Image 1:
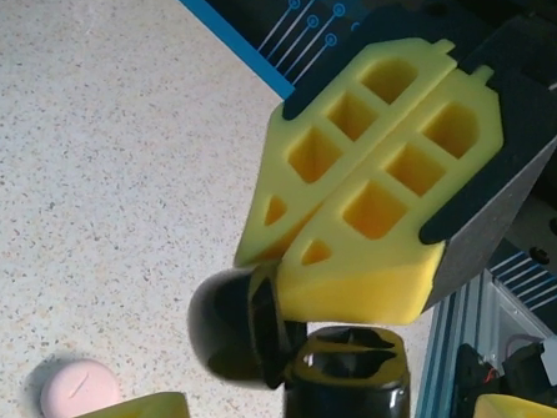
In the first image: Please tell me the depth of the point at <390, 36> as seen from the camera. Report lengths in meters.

around 0.110 m

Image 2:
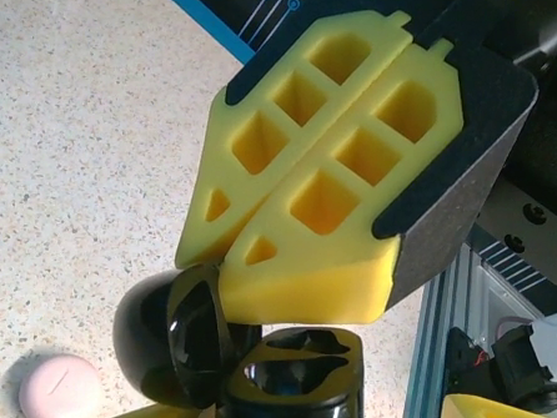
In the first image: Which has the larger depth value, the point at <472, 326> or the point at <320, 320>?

the point at <472, 326>

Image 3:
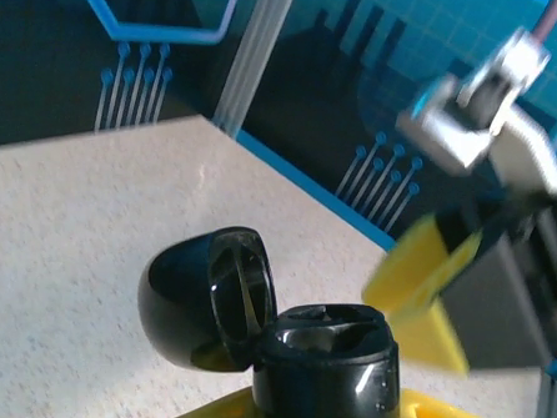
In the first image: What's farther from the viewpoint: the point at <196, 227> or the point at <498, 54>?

the point at <196, 227>

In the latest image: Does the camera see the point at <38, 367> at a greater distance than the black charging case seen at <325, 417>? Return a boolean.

true

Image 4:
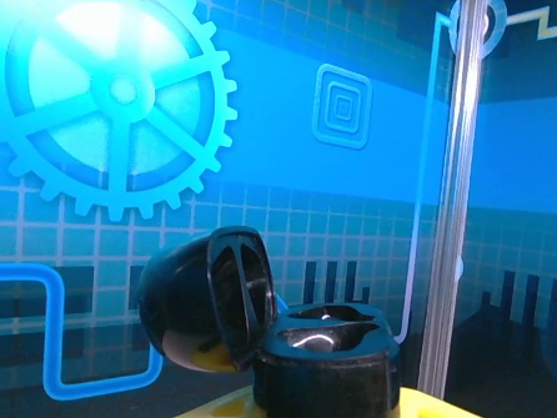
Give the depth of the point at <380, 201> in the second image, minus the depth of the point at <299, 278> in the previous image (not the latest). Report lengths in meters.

-0.544 m

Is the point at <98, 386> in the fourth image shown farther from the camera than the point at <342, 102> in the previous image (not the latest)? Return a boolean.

false

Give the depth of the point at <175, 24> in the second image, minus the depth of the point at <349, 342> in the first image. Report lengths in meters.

0.576 m

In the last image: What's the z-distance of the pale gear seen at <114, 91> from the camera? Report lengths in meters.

around 0.565 m

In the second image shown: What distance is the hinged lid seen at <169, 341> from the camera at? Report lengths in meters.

around 0.067 m

